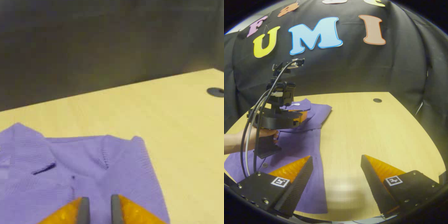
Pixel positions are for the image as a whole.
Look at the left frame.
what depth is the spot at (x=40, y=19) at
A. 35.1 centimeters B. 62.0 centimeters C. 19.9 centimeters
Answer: A
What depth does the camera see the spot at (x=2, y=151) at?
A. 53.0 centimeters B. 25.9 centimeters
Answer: B
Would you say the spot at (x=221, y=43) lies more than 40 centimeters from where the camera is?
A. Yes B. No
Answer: A
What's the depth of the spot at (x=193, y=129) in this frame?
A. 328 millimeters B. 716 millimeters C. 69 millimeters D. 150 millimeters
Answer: A
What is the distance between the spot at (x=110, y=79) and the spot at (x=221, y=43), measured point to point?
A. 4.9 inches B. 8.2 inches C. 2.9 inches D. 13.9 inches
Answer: D
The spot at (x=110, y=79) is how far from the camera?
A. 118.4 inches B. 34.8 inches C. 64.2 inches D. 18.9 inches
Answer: D
